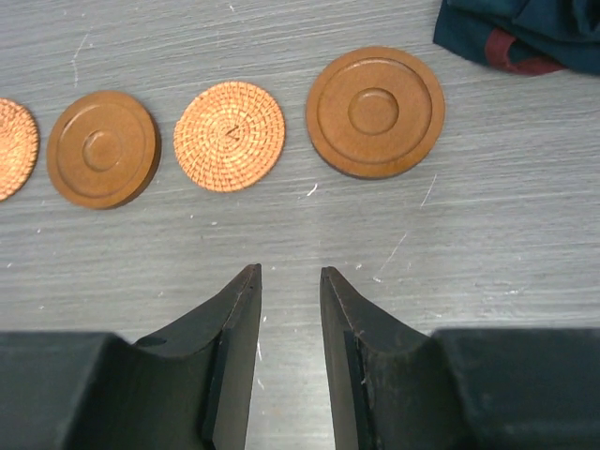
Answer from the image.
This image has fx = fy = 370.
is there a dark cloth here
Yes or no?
yes

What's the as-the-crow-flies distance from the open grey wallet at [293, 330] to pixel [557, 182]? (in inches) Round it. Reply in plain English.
I'd need a view that shows the open grey wallet, and this one doesn't.

